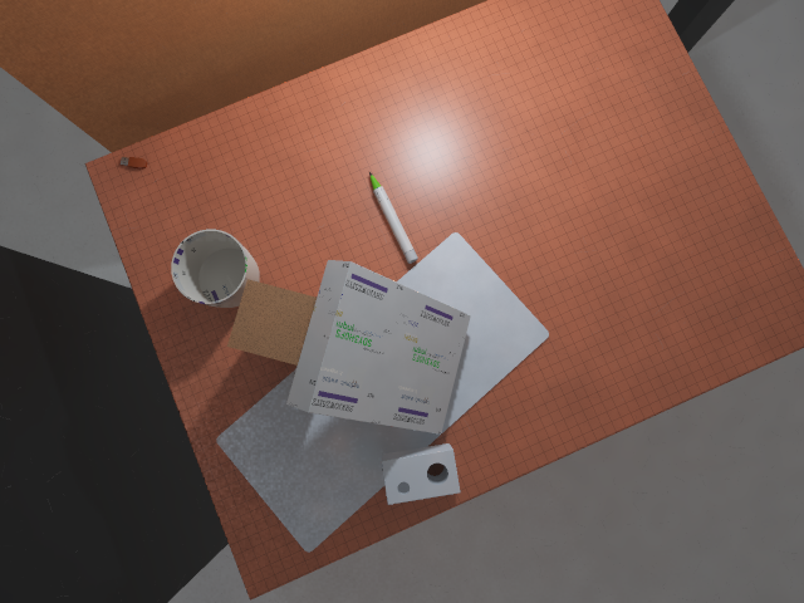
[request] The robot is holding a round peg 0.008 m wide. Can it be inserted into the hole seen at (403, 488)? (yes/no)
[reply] yes
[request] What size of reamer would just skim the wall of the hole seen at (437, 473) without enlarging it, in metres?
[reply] approx. 0.027 m
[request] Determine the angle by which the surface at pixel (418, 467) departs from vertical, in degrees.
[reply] approx. 90°
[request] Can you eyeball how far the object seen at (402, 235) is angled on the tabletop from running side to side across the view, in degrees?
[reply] approx. 64°
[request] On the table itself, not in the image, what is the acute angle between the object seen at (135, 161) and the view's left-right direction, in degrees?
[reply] approx. 8°
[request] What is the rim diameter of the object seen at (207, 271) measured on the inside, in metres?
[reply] approx. 0.094 m
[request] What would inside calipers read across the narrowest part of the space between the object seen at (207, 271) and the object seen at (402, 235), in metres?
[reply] approx. 0.195 m
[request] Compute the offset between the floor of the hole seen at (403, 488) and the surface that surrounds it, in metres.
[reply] approx. 0.010 m
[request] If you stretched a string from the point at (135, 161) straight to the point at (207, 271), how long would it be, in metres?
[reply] approx. 0.198 m
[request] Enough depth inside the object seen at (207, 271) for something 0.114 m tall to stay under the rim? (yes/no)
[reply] no
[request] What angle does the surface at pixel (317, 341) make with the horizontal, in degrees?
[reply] approx. 42°
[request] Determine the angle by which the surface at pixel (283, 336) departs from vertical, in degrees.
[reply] approx. 90°
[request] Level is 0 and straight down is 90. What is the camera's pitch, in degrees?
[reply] approx. 82°
